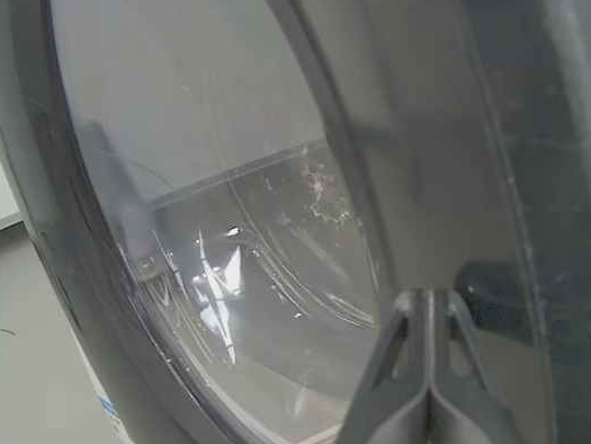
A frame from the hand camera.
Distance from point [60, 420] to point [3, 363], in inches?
About 6.2 inches.
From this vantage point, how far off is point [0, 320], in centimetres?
About 93.9 centimetres.
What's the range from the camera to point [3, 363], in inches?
About 33.8 inches.
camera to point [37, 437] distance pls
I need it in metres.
About 0.740 metres.
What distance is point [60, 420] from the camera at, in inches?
About 29.9 inches.
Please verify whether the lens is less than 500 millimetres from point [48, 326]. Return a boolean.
False
